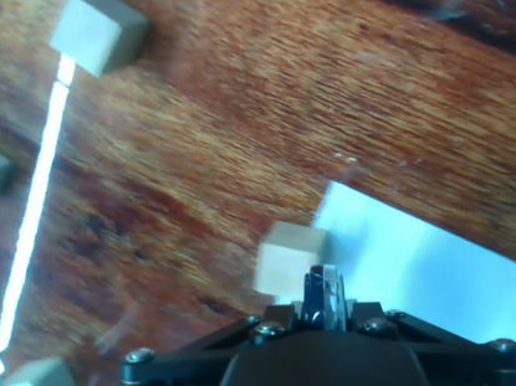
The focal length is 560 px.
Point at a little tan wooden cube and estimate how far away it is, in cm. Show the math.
Location: (295, 243)
Endpoints: (282, 296), (297, 225)
Size in the image = sqrt((297 - 282)^2 + (296 - 225)^2) = 73 px
Actual size ≈ 3.9 cm
Depth = focal length * actual size / size in the image = 560 * 3.9 / 73 = 29.9 cm
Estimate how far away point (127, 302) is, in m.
0.36
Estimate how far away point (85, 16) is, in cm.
27.3
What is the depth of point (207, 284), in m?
0.34
